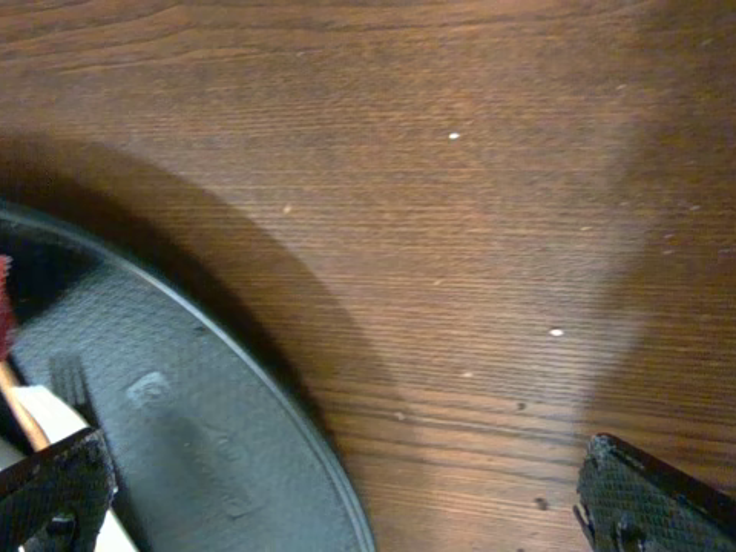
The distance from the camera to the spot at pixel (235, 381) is 21.5 cm.
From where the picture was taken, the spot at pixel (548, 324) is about 18.3 cm away.
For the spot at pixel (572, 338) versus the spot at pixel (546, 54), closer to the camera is the spot at pixel (546, 54).
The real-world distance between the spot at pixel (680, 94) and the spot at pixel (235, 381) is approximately 19.2 cm.
